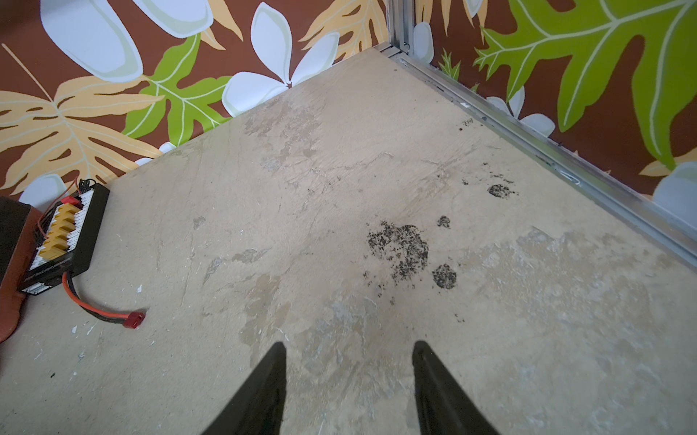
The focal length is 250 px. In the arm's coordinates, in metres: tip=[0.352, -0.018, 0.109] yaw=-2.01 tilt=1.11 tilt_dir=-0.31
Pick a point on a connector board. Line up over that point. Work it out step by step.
Connector board: pixel (64, 237)
Spot straight below the gripper: (379, 378)
Gap right in the image ≈ -0.383 m
Gap up in the image ≈ 0.149 m
Image right, in the arm's axes = (cos(yaw), sin(yaw)) = (cos(-2.01), sin(-2.01)) = (-0.425, -0.905)
Image up, in the arm's axes = (-sin(yaw), cos(yaw)) = (0.905, -0.425)
Move = gap right × image right + gap up × image up = -0.383 × (-0.425, -0.905) + 0.149 × (0.905, -0.425) = (0.298, 0.283) m
New position = tip + move = (0.352, -0.018) + (0.298, 0.283) = (0.650, 0.265) m
Distance to move = √(0.298² + 0.283²) = 0.411 m
Lined up before the move (within 0.02 m)? 0.411 ≥ 0.02, so no
